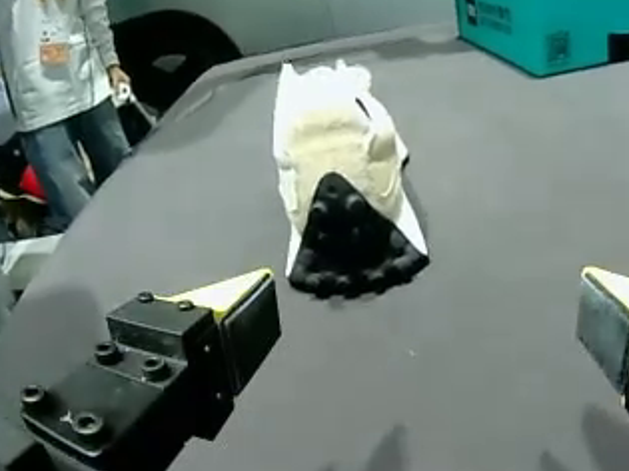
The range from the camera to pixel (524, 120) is 399 mm.
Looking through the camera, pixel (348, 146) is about 218 mm away.
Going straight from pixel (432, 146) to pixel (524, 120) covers 110 mm.
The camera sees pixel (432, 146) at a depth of 403 mm.
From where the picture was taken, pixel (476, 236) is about 276 mm away.
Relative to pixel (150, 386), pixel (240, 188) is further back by 358 mm.
